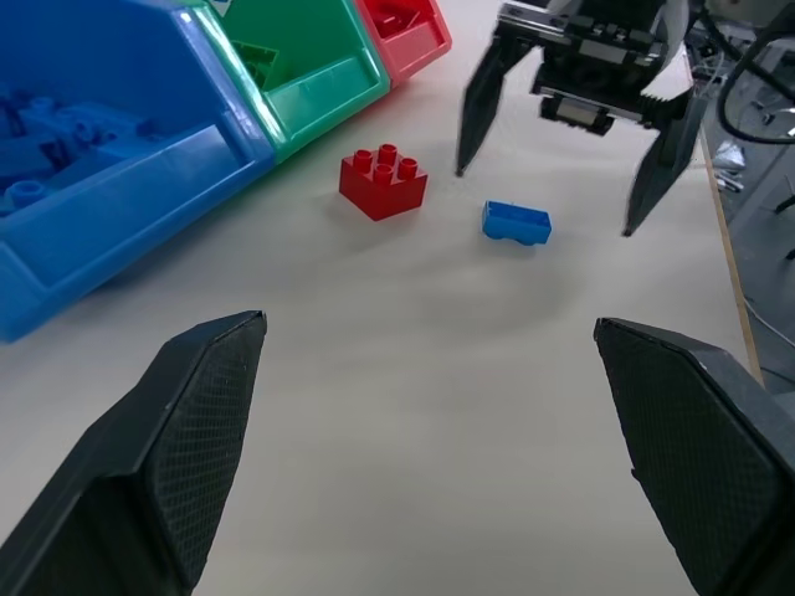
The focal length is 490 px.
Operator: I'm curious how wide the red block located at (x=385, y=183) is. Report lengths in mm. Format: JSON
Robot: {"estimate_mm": 39}
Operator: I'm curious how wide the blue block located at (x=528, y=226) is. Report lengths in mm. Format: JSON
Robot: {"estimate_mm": 17}
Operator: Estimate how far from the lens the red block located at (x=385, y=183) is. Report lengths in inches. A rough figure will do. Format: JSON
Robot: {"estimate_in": 9}
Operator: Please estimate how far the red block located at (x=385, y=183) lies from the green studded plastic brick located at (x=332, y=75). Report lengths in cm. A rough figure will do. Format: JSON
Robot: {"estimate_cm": 7}
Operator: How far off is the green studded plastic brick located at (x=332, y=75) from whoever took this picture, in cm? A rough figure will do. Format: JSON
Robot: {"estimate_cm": 25}
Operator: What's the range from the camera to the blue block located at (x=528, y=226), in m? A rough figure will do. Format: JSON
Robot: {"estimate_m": 0.23}
